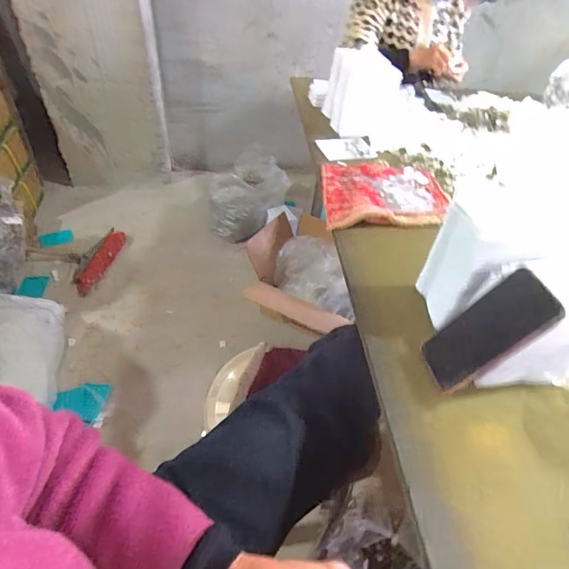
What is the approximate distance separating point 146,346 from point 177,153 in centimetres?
114.3

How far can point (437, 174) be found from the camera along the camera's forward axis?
883 mm

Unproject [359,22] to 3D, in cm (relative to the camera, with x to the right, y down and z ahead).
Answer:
(25.7, -90.2, 134.1)

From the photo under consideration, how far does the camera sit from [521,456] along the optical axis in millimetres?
448

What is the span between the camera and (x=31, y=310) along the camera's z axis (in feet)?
3.940

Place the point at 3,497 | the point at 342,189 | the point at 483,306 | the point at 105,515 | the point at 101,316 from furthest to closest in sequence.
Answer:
the point at 101,316, the point at 342,189, the point at 483,306, the point at 105,515, the point at 3,497

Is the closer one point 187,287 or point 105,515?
point 105,515

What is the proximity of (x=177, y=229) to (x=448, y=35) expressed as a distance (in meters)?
1.352

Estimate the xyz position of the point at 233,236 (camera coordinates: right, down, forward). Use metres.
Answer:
(-0.229, -0.216, 1.742)

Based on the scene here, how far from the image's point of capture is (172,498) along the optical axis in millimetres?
335

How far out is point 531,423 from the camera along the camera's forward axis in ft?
1.547

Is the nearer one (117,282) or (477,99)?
(477,99)

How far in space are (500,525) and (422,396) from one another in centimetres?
14.5

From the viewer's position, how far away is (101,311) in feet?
4.773

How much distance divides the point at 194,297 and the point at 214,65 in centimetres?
116.8

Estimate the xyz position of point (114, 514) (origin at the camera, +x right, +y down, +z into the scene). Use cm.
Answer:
(-13.5, 18.3, 30.9)

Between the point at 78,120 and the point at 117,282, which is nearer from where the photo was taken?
the point at 117,282

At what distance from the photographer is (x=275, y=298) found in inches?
50.67

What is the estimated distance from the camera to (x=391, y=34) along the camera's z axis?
4.404 ft

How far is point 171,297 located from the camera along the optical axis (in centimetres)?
154.5

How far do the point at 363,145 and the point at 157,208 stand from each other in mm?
1229

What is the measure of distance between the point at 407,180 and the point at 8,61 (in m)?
1.755

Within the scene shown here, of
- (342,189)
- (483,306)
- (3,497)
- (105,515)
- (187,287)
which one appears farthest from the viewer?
(187,287)
